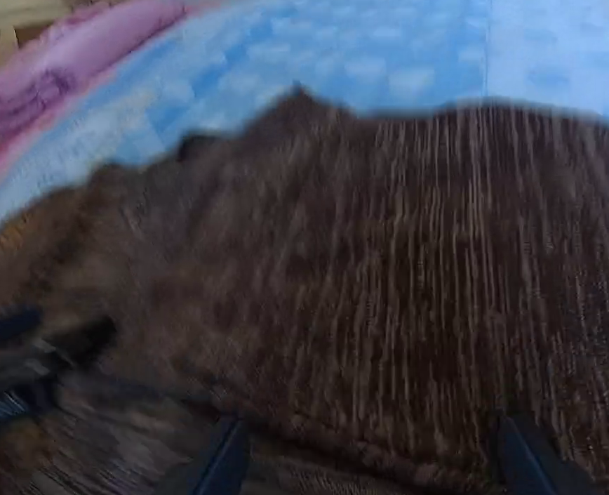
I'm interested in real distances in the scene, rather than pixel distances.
> The spot at pixel (149,307) from the spot at pixel (495,281), distance?
Around 5.5 inches, point to point.
> How far away does the spot at pixel (495,281) sit from the point where this was shot?
The depth is 4.9 inches.
> Could you estimate how far the spot at pixel (401,114) is from the camera?
Maybe 8.0 inches.
> What's the distance from my viewpoint to the spot at pixel (149,307)?
The spot at pixel (149,307) sits about 7.1 inches away.
> With the spot at pixel (520,411) as zero, what's the depth of the spot at pixel (168,114)?
The spot at pixel (168,114) is farther by 12.3 inches.
> Tell which is farther away: the spot at pixel (421,53) or the spot at pixel (210,130).
The spot at pixel (210,130) sits farther back.
